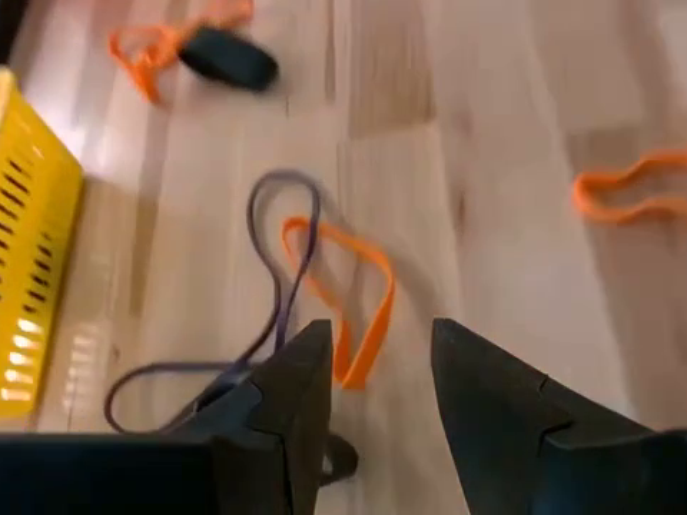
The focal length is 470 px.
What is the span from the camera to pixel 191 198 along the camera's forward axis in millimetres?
216

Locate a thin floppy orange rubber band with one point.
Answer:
(349, 309)

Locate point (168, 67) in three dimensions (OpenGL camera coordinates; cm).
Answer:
(-9.8, 10.6, -25.8)

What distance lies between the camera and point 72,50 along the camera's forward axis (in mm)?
296

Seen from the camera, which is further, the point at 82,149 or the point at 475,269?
the point at 82,149

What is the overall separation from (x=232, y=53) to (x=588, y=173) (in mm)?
165

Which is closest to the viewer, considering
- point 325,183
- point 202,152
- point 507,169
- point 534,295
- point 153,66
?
point 534,295

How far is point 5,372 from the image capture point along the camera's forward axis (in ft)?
0.596

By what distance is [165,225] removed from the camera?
0.215 metres

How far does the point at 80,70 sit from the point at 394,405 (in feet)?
0.905

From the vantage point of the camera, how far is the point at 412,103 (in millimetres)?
198

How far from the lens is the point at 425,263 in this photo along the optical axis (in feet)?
0.555

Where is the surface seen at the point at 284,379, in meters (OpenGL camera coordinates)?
(-0.009, -0.019, -0.073)

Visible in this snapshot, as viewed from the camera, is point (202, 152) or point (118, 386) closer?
point (118, 386)

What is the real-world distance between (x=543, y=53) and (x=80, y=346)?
23.2cm

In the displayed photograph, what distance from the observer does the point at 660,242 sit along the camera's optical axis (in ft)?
0.483

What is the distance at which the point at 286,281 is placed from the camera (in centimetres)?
18.4

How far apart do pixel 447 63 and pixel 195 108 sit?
0.128 meters
